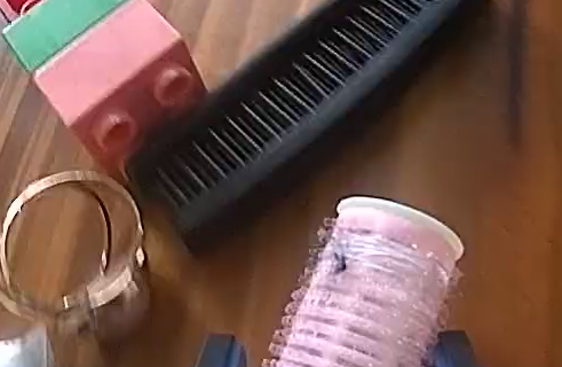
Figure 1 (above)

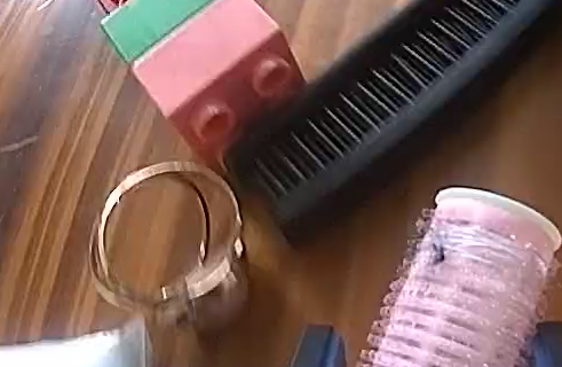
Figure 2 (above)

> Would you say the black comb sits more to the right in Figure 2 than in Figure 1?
Yes
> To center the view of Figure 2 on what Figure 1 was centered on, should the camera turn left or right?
Right
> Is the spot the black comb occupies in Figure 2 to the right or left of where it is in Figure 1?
Right
